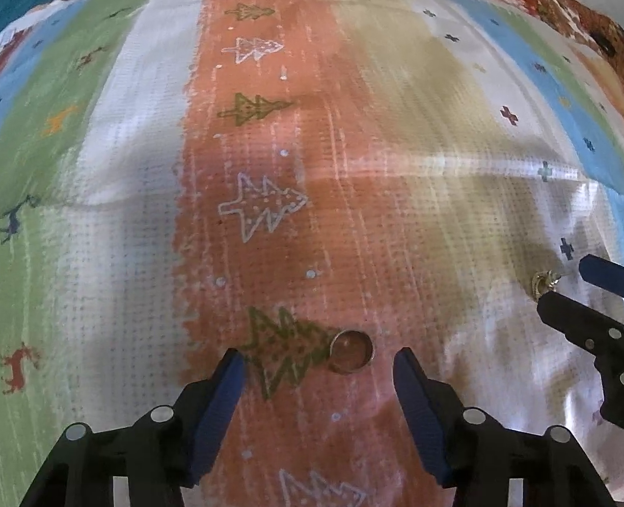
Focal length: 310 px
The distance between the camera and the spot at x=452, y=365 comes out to 12.7 centimetres.
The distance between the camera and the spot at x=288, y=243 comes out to 14.0 centimetres.
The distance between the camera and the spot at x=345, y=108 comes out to 17.2 centimetres.
